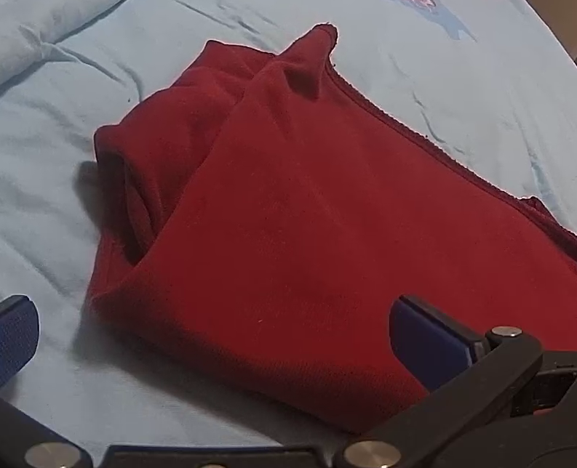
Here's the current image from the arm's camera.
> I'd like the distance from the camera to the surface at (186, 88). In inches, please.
10
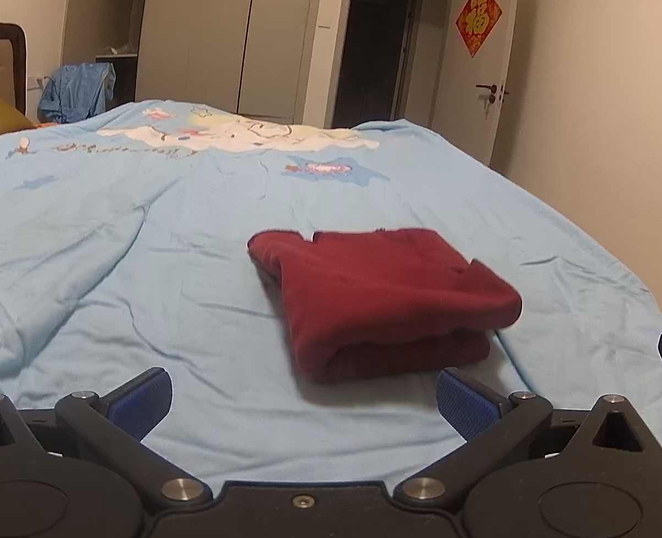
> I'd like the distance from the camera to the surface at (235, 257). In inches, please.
19
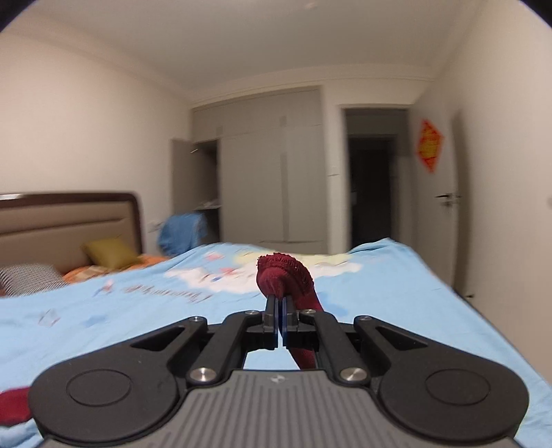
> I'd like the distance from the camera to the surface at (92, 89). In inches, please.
64
